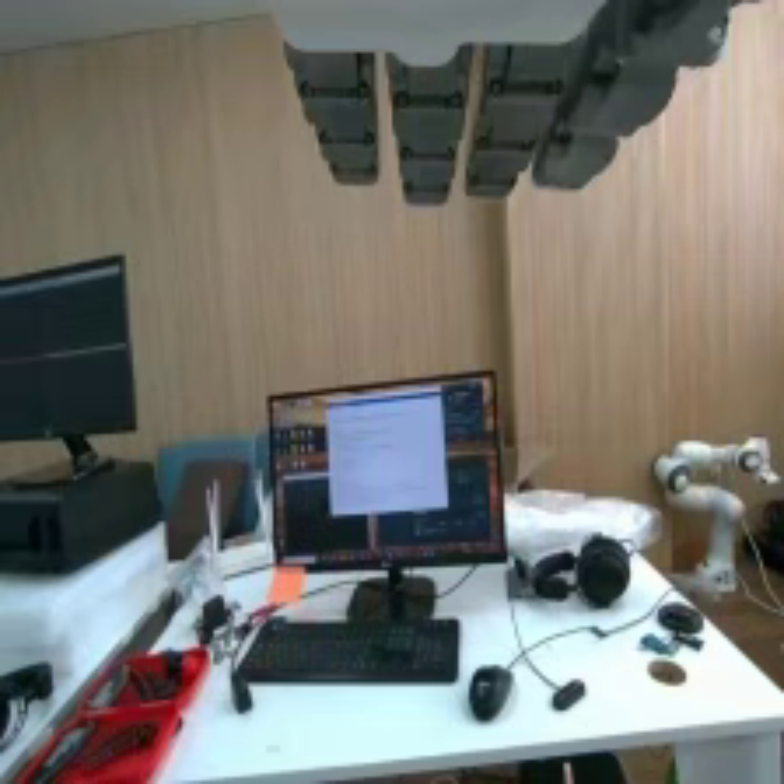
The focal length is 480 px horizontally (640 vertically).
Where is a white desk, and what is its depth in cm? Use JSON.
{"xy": [547, 726], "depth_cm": 76.3}
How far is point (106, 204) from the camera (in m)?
2.75
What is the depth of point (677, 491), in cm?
246.5
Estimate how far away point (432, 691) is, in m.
0.87
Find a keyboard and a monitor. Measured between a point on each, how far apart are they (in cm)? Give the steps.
Keyboard: pixel (351, 652), depth ≈ 96.4 cm
Monitor: pixel (386, 474), depth ≈ 111.1 cm
Gap across the image ≈ 26.1 cm
Depth gap = 111.1 - 96.4 = 14.7 cm
Total distance = sqrt(gap across the image^2 + depth gap^2) = sqrt(26.1^2 + 14.7^2) = 30.0 cm
